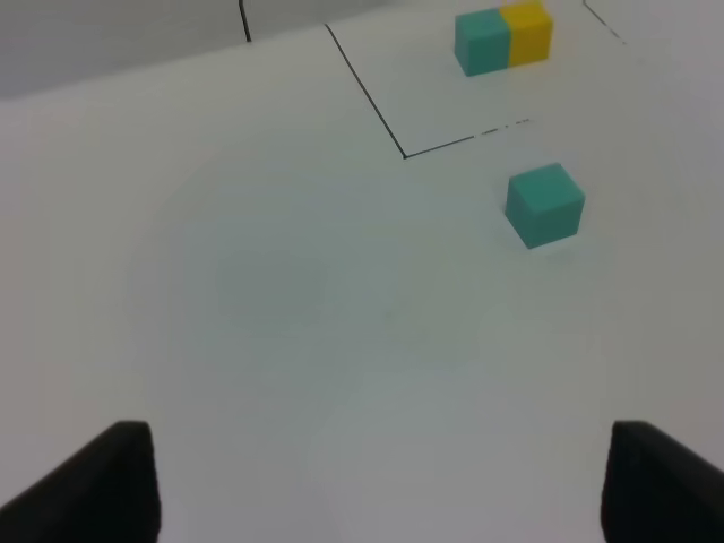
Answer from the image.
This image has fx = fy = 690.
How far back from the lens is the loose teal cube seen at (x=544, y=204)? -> approximately 47.2 cm
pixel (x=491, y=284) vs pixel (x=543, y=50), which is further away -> pixel (x=543, y=50)
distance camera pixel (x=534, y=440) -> approximately 40.9 cm
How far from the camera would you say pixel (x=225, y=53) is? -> approximately 67.2 cm
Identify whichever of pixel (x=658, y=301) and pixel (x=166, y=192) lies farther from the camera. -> pixel (x=166, y=192)
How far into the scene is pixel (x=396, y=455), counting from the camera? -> approximately 41.1 cm
